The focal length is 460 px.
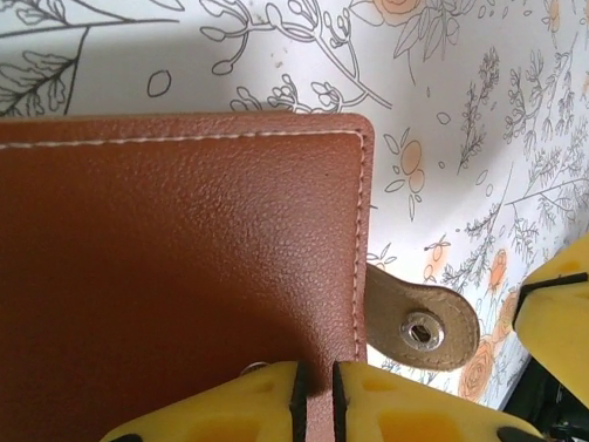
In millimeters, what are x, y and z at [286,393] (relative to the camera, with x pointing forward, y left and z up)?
(76, 1, -29)

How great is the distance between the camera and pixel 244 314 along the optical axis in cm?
8.5

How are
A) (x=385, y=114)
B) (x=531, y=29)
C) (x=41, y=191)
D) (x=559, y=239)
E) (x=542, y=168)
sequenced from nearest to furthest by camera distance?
(x=41, y=191) < (x=385, y=114) < (x=531, y=29) < (x=542, y=168) < (x=559, y=239)

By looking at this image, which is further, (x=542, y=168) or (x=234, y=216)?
(x=542, y=168)

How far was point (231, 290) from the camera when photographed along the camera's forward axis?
0.269 feet

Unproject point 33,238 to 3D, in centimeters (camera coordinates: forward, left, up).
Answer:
(6.7, 3.8, -0.3)

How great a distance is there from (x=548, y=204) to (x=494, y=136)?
9.5 cm

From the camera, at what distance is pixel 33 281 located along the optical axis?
0.225 ft

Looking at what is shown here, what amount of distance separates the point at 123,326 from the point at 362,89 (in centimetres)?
9.5

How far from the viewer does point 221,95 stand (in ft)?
0.34

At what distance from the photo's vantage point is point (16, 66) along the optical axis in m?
0.08

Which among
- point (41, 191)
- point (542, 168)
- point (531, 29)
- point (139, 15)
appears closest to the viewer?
point (41, 191)

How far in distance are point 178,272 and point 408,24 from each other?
0.11 m

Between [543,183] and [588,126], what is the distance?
0.264 feet

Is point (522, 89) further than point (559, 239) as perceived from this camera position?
No

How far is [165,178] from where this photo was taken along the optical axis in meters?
0.07

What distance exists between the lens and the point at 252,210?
0.08m

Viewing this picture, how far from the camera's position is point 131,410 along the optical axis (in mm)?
80

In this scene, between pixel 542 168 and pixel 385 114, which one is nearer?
pixel 385 114

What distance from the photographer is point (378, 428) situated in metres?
0.07

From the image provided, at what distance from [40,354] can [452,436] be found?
64 mm

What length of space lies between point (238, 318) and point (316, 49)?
7.4cm

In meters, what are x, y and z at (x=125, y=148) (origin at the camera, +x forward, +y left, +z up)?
(0.069, 0.025, 0.011)
